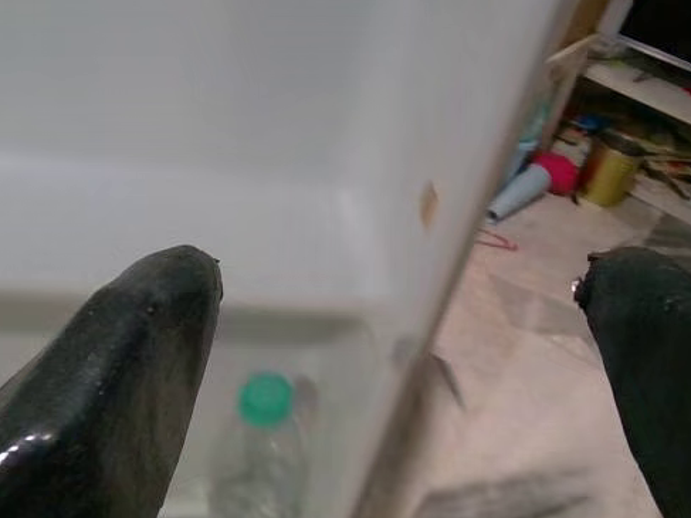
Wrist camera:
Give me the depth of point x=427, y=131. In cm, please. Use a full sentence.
The camera depth at point x=427, y=131 is 19.1cm.
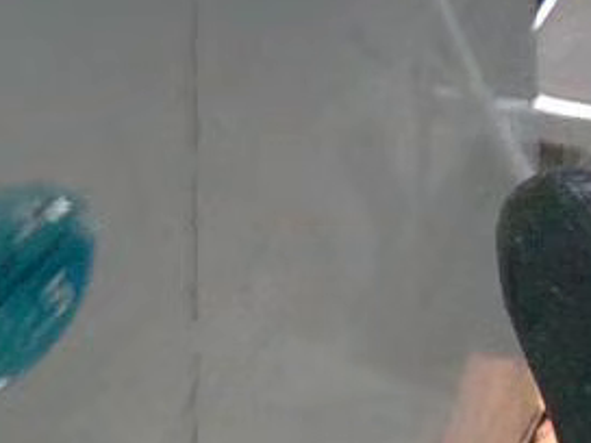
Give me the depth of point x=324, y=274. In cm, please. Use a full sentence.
The camera depth at point x=324, y=274 is 39.3cm.
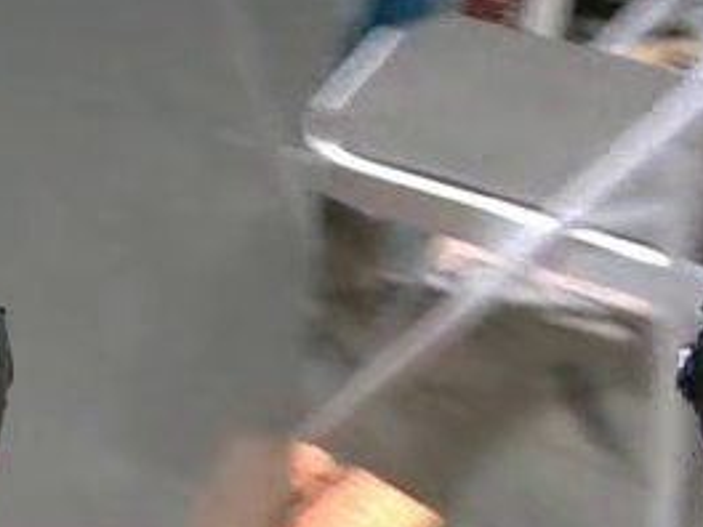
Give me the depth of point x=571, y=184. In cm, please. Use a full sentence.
The camera depth at point x=571, y=184 is 88.3cm.
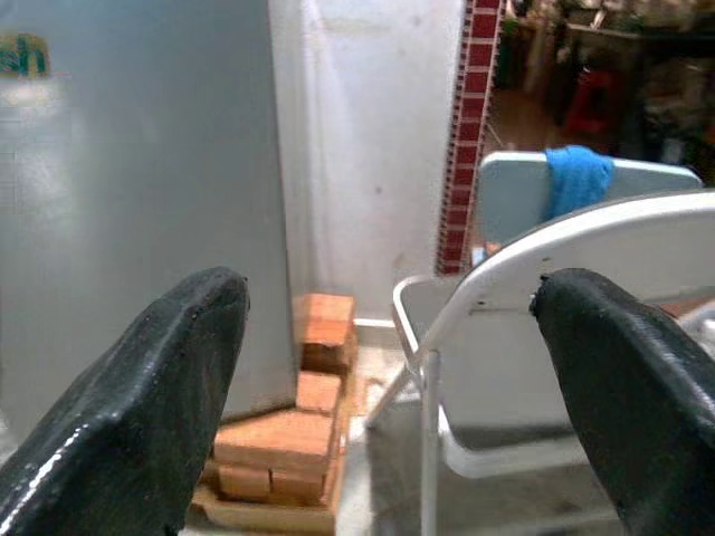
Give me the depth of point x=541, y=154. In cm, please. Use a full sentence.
The camera depth at point x=541, y=154 is 77.8cm.
